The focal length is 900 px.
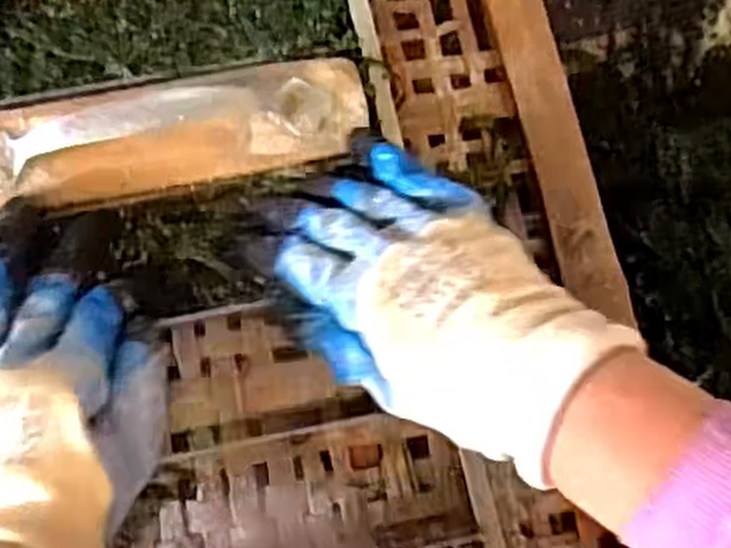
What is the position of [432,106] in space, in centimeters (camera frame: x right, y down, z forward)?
(3.5, -9.3, 50.5)

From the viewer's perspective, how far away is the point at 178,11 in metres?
0.47

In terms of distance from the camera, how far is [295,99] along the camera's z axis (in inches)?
17.69

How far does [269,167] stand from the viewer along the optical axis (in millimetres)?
450

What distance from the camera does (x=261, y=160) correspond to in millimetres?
448

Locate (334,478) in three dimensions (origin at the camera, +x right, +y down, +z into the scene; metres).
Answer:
(-0.017, 0.099, 0.443)

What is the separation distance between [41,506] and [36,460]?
0.02m

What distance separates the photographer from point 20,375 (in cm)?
35.1

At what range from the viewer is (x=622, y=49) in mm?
768

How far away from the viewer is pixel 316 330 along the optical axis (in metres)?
0.41

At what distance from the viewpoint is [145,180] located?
1.425 feet

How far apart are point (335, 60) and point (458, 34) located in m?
0.09

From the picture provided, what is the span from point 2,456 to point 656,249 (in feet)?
1.40

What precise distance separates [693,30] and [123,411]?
0.59 m

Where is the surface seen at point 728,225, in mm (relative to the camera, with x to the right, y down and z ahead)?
(226, -32, 600)

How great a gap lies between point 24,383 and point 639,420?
0.23m

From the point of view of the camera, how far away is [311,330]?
1.342 ft
